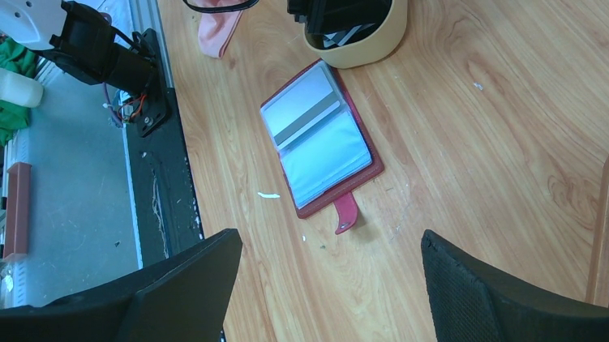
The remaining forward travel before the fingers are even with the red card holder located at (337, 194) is 140 millimetres.
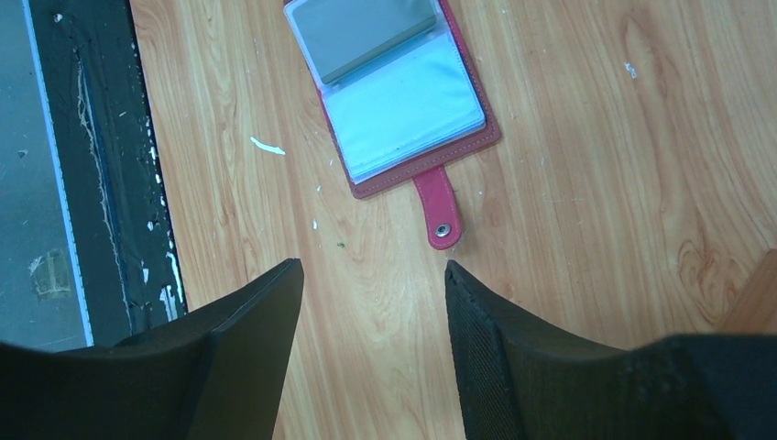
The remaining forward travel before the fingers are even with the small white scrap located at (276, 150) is 149 millimetres.
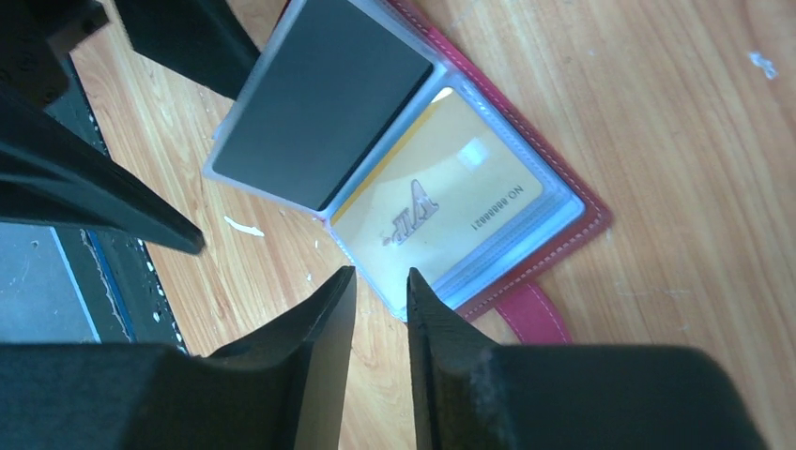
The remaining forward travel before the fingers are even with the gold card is 33 millimetres.
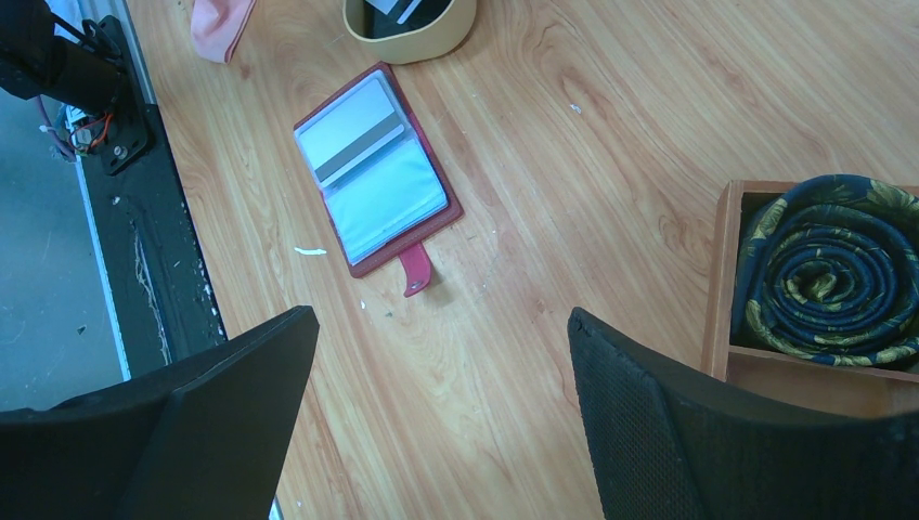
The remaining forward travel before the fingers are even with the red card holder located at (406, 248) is 158 millimetres.
